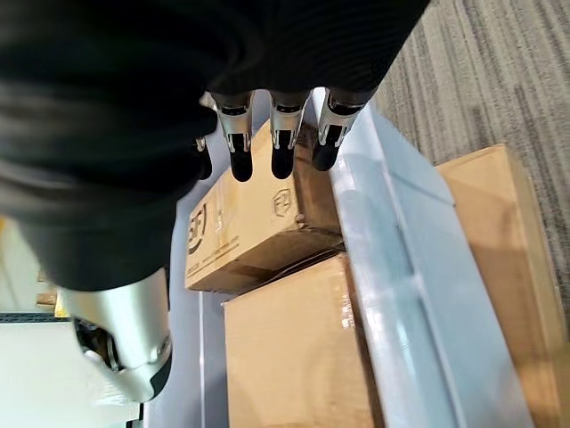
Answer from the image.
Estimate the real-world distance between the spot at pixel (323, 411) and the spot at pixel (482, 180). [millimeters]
350 millimeters
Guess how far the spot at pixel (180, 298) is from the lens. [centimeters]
48.1 centimeters
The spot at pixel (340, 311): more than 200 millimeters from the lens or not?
yep
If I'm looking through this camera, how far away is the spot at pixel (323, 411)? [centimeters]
24.7 centimeters
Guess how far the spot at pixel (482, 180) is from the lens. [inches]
14.8 inches
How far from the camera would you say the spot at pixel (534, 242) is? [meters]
0.354 meters
